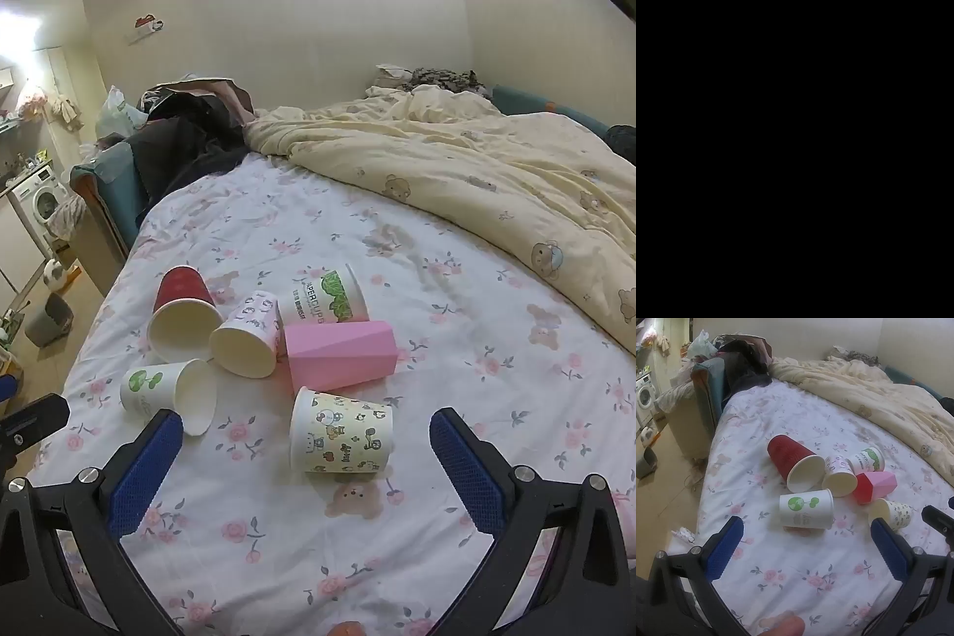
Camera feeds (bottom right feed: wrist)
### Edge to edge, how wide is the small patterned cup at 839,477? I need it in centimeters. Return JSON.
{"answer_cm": 6.2}

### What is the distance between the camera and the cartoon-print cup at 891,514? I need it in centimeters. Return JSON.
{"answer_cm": 22.5}

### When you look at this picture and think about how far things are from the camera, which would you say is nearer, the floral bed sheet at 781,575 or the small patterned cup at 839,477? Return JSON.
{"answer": "floral bed sheet"}

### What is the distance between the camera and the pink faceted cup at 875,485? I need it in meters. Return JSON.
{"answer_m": 0.269}

